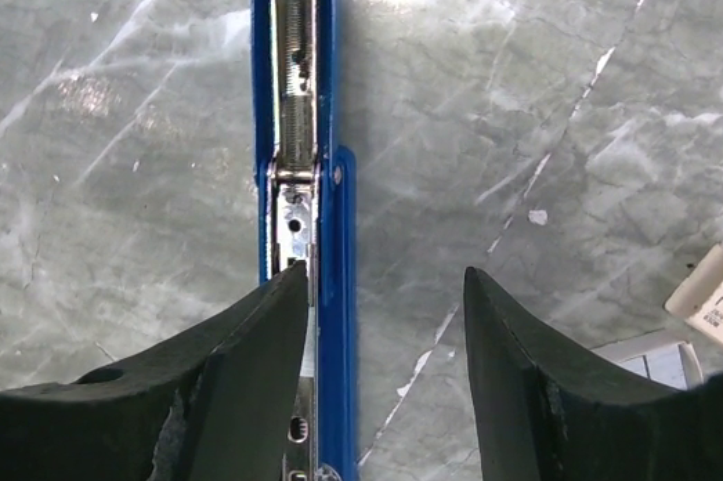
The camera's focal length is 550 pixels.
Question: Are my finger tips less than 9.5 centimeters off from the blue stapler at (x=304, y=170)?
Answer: yes

